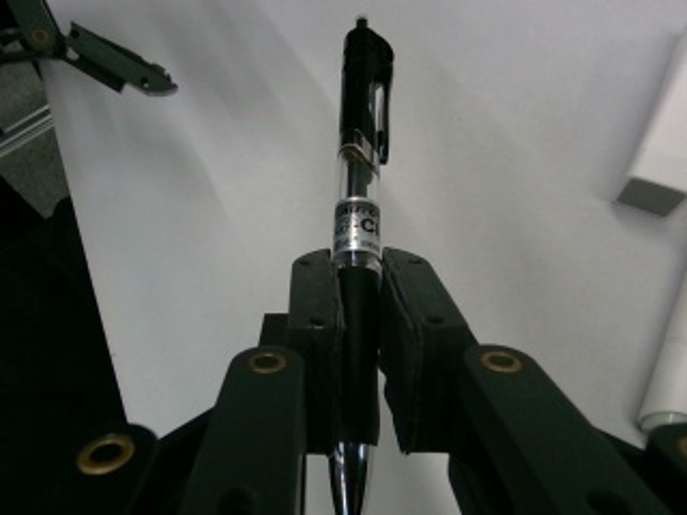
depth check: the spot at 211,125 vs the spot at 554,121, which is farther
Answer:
the spot at 211,125
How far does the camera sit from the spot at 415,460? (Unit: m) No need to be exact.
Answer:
around 0.16m
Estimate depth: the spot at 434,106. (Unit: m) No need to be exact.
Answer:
around 0.21m
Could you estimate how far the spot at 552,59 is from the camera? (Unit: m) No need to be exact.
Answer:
around 0.21m
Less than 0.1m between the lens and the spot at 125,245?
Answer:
nope
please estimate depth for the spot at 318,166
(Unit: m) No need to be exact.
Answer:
around 0.21m
